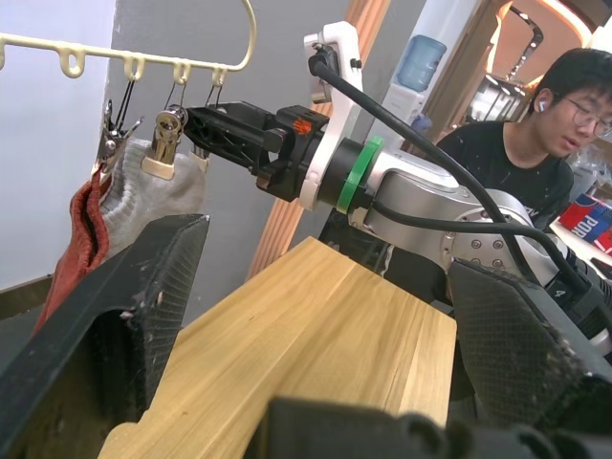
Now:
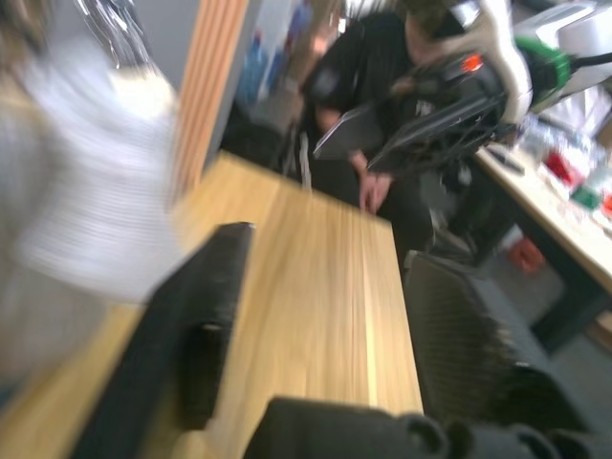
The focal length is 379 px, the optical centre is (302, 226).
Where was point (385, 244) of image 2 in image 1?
[445, 337]
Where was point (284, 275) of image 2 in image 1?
[336, 342]
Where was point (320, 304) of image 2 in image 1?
[362, 374]
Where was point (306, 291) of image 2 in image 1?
[352, 359]
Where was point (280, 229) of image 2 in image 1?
[344, 303]
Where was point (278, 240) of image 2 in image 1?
[340, 312]
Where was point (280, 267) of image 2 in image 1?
[335, 334]
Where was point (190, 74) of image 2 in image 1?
hidden
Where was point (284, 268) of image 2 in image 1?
[338, 336]
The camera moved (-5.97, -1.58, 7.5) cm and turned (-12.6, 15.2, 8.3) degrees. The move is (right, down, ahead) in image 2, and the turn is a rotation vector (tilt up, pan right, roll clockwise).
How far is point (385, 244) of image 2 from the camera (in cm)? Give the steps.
In image 1: (445, 337)
Lens distortion: small
Corrected for the turn = (445, 337) rotated by (12.6, -15.2, -8.3) degrees = (343, 234)
Disparity in x = 343 - 385 = -42 px
Pixels from centre = 343 - 302 = 41 px
Depth = (focal length * move right - pixels from centre * move ahead) / disparity = (379 * (-5.97) - 41 * 7.5) / (-42) = (-2262.63 - 307.5) / (-42) = -2570.13 / (-42) = 61.2 cm
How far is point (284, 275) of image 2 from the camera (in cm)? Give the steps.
In image 1: (336, 342)
Lens distortion: small
Corrected for the turn = (336, 342) rotated by (12.6, -15.2, -8.3) degrees = (245, 257)
Disparity in x = 245 - 284 = -39 px
Pixels from centre = 245 - 302 = -57 px
Depth = (focal length * move right - pixels from centre * move ahead) / disparity = (379 * (-5.97) - (-57) * 7.5) / (-39) = (-2262.63 - (-427.5)) / (-39) = -1835.13 / (-39) = 47.1 cm
